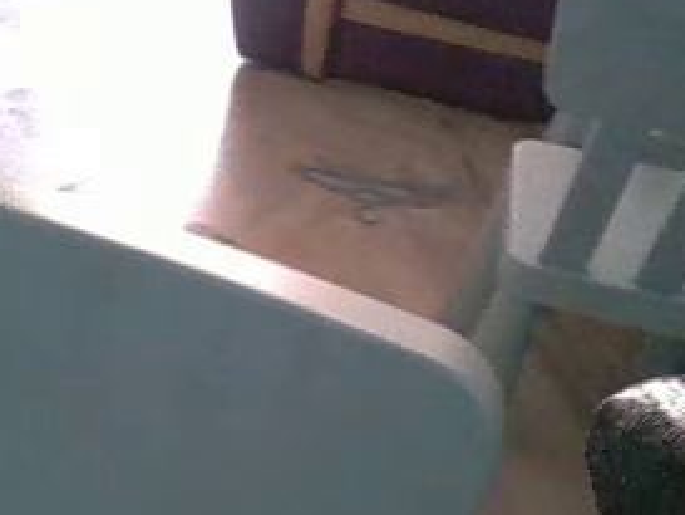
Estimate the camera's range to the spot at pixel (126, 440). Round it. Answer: approximately 14 inches
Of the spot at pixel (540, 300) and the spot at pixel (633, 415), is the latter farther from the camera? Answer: no
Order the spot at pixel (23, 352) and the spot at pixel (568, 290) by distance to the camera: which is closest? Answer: the spot at pixel (23, 352)
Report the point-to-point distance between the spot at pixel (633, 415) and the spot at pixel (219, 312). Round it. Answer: approximately 10 inches
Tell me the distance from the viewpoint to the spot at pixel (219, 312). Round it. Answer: approximately 13 inches
